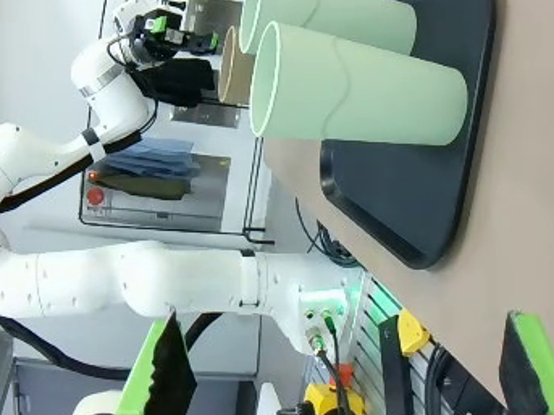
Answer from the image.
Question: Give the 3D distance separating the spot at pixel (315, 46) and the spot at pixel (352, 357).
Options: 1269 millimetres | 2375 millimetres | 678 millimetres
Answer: 678 millimetres

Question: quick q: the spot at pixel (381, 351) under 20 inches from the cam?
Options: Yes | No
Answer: No

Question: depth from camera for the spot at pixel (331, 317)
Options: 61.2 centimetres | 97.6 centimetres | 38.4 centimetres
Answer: 97.6 centimetres

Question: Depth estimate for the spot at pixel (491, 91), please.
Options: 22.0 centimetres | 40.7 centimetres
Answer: 40.7 centimetres

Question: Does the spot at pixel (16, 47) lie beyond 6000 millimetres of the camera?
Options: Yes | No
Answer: No

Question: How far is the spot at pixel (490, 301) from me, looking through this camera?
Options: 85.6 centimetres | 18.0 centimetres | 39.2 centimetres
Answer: 39.2 centimetres

